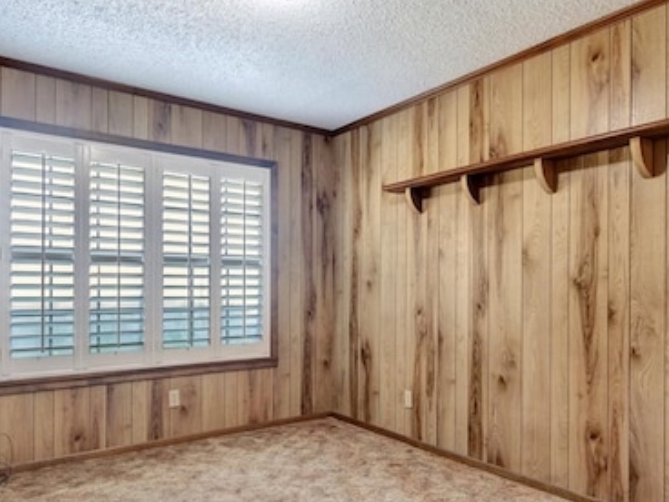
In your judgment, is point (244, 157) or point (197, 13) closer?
point (197, 13)

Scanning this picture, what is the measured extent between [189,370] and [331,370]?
48.9 inches

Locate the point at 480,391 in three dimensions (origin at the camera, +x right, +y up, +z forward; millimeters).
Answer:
(906, -877, 3355)

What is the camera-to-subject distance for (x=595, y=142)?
265 cm

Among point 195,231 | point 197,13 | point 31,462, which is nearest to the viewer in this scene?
point 197,13

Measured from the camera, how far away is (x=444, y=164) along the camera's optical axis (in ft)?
12.3

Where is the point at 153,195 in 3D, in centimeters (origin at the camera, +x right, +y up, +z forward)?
(-125, 37, 386)

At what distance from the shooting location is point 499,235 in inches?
130

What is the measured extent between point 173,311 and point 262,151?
1428mm

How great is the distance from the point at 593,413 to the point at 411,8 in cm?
220

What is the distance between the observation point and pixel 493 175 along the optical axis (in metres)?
3.37

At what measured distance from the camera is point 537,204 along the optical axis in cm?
311

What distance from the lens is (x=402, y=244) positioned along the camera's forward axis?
4.02 m

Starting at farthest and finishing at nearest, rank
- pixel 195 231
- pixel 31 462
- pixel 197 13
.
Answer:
pixel 195 231, pixel 31 462, pixel 197 13

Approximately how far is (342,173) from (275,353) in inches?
62.4

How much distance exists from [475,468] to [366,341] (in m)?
1.33

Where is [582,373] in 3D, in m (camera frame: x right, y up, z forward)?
(1.29, -0.64, 2.82)

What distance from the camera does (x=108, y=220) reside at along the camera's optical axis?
365 centimetres

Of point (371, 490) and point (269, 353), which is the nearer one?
point (371, 490)

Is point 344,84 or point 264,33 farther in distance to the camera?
point 344,84

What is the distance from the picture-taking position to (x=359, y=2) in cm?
265

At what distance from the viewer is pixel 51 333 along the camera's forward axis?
3411 millimetres

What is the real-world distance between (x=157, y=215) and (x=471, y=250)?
2.14 meters
